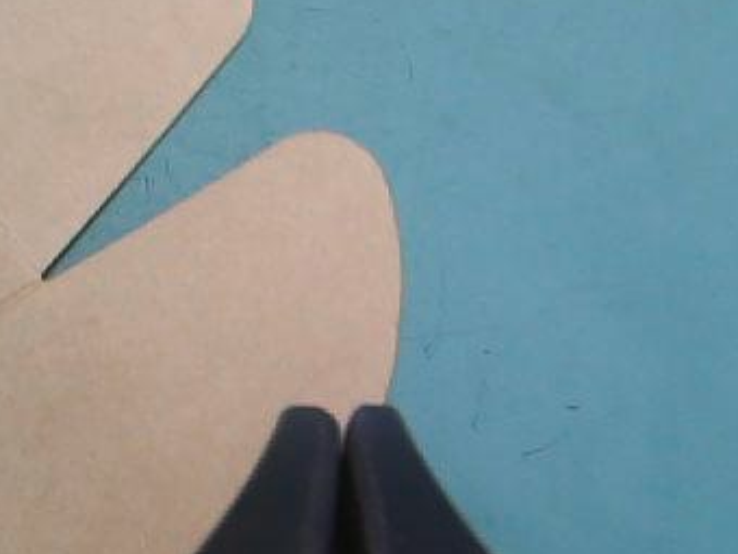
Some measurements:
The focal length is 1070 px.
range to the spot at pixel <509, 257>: 31.2 cm.
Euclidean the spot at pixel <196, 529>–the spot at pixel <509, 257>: 11.8 cm.
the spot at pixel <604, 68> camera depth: 32.6 cm.
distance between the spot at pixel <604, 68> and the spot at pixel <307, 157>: 9.6 cm.
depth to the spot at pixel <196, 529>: 25.6 cm.
